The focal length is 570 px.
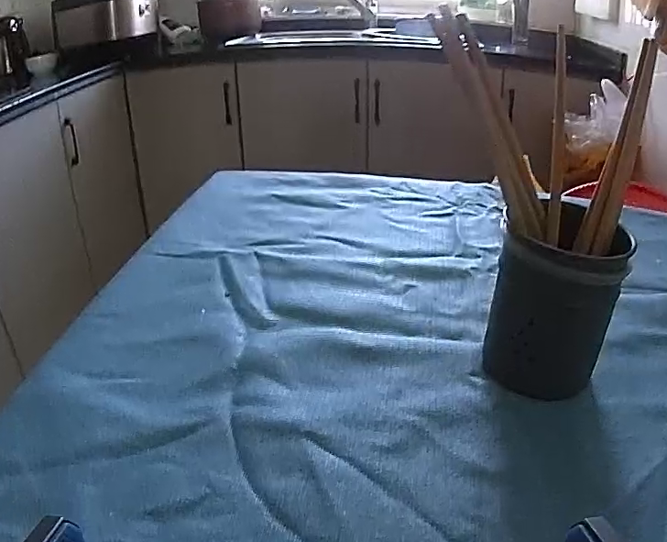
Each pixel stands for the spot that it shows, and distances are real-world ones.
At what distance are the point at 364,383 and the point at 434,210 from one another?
0.290 metres

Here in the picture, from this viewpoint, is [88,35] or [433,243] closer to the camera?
[433,243]

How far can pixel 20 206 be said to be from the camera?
1146mm

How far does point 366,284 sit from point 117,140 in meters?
1.382

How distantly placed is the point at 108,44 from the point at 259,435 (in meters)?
1.613

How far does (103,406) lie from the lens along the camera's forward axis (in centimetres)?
31.3

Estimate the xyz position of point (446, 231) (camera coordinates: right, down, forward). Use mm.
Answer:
(108, -39, 537)

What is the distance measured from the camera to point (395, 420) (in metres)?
0.309

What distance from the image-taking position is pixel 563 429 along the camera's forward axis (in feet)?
0.992

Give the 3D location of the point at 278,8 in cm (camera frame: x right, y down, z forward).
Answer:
(-20.9, -103.3, 203.3)

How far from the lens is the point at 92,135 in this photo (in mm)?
1441

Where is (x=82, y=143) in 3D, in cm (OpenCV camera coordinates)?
(-66.7, -36.3, 139.4)

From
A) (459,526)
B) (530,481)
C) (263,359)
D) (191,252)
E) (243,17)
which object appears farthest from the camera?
(243,17)

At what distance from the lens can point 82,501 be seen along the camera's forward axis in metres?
0.249

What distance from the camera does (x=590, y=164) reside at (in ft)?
4.171

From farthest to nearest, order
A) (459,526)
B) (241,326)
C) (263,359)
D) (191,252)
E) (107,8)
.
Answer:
1. (107,8)
2. (191,252)
3. (241,326)
4. (263,359)
5. (459,526)

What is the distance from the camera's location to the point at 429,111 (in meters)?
1.517

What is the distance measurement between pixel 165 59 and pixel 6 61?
0.571m

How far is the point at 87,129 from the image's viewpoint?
1.403m

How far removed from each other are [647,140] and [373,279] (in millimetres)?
1113

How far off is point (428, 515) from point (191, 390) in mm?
161

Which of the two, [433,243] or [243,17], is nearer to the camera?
[433,243]

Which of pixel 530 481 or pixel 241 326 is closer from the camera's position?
pixel 530 481
